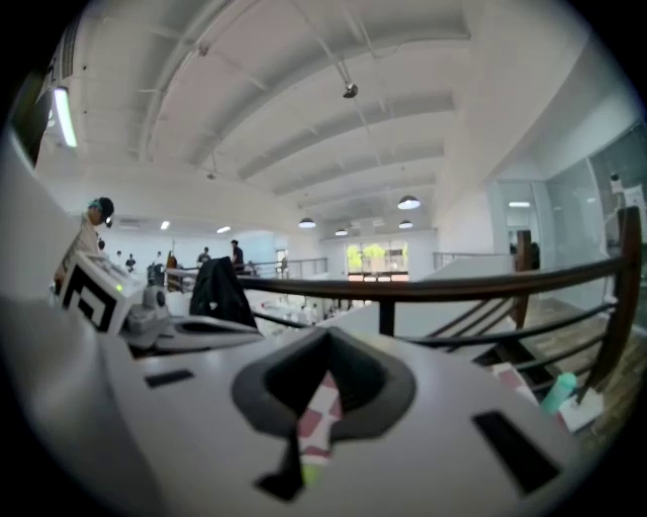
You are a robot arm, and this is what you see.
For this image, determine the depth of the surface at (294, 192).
5.318 m

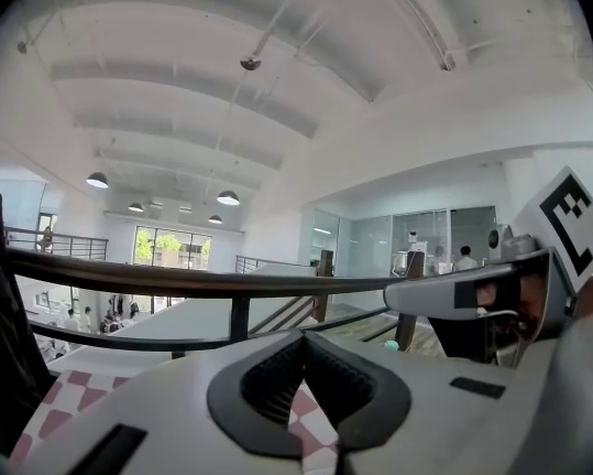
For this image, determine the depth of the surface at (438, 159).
1.277 m

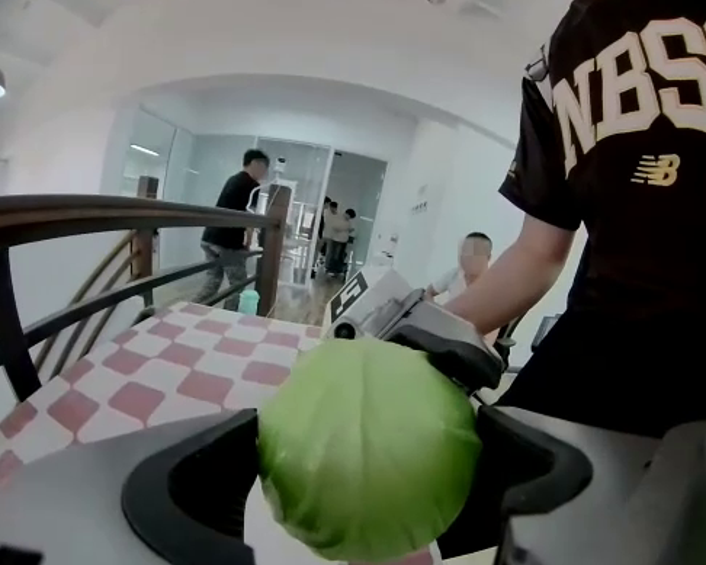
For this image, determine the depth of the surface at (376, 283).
0.180 m

